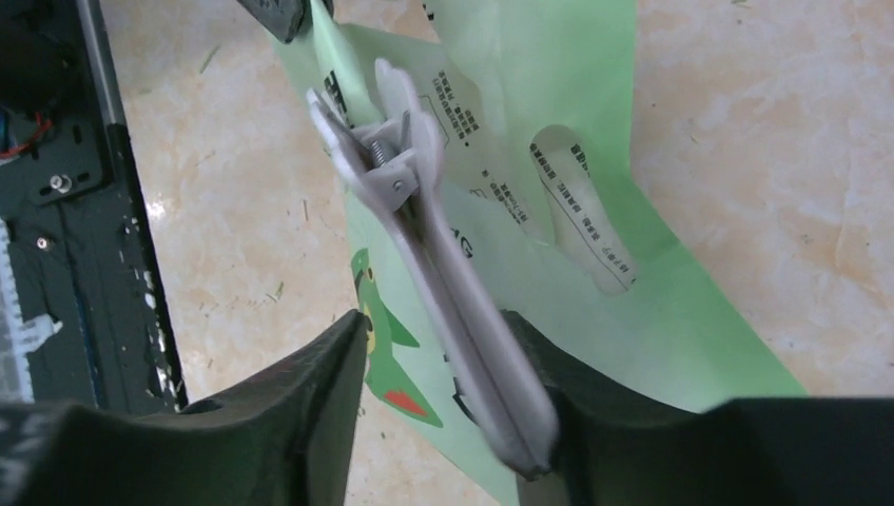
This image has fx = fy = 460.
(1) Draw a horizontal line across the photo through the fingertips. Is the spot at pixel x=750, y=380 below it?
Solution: yes
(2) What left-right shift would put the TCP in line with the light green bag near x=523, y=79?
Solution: 3.3 cm to the right
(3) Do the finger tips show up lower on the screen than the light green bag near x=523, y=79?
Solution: yes
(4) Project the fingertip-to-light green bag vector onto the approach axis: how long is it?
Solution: 8.2 cm
